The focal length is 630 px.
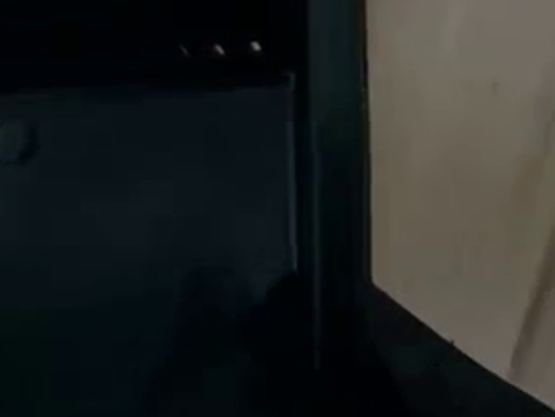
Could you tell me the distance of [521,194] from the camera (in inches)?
7.56

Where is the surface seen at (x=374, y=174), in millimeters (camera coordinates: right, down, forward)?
(32, -11, 204)

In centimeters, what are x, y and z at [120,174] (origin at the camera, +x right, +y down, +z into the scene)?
(-3.8, -0.8, 15.0)

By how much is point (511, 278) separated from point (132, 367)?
0.386 ft

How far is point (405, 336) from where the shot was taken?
7.9 cm

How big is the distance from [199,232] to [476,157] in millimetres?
96

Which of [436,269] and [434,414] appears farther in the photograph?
[436,269]

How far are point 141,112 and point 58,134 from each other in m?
0.023

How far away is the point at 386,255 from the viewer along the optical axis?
0.668ft

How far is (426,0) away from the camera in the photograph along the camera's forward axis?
19.6cm

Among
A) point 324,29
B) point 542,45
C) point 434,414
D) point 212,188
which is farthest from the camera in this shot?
point 542,45

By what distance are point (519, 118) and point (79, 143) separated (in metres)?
0.129

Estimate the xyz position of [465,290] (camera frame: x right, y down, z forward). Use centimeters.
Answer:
(5.9, 2.6, 19.8)

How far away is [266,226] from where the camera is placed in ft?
0.470

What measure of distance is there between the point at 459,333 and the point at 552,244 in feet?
0.130

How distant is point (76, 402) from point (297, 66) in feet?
0.314

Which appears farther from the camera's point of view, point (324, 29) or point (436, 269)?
point (436, 269)

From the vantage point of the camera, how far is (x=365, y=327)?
3.14 inches

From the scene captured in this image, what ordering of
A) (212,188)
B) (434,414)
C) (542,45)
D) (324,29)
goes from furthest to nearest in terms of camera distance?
(542,45) > (212,188) > (324,29) > (434,414)

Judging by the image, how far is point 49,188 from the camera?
15.4cm

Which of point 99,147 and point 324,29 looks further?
point 99,147

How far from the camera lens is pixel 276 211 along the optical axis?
0.469 feet

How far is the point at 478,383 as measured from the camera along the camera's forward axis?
0.068 m
